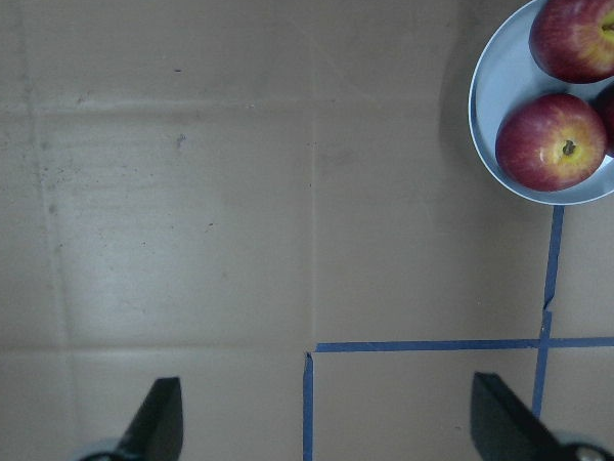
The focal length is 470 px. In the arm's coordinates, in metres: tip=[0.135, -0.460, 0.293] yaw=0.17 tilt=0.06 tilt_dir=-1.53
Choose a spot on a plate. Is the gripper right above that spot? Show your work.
Plate: at (508, 79)
Where the gripper would land: (304, 230)
Offset right in the image ≈ 0.179 m
Offset up in the image ≈ 0.135 m
Image right, in the arm's axes = (cos(yaw), sin(yaw)) = (cos(0.17), sin(0.17)) = (0.986, 0.169)
Image up, in the arm's axes = (-sin(yaw), cos(yaw)) = (-0.169, 0.986)
Move = offset right * image right + offset up * image up = 0.179 * (0.986, 0.169) + 0.135 * (-0.169, 0.986) = (0.154, 0.163) m
Goal = tip + move = (0.135, -0.460) + (0.154, 0.163) = (0.289, -0.297) m
Distance to move = sqrt(0.154^2 + 0.163^2) = 0.224 m
Lined up (within 0.02 m)? 0.224 >= 0.02, so no
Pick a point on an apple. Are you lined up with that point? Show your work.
Apple: at (551, 140)
Where the gripper would land: (304, 230)
Offset right in the image ≈ 0.187 m
Offset up in the image ≈ 0.081 m
Image right, in the arm's axes = (cos(yaw), sin(yaw)) = (cos(0.17), sin(0.17)) = (0.986, 0.169)
Image up, in the arm's axes = (-sin(yaw), cos(yaw)) = (-0.169, 0.986)
Move = offset right * image right + offset up * image up = 0.187 * (0.986, 0.169) + 0.081 * (-0.169, 0.986) = (0.171, 0.111) m
Goal = tip + move = (0.135, -0.460) + (0.171, 0.111) = (0.306, -0.349) m
Distance to move = sqrt(0.171^2 + 0.111^2) = 0.204 m
Lined up (within 0.02 m)? 0.204 >= 0.02, so no
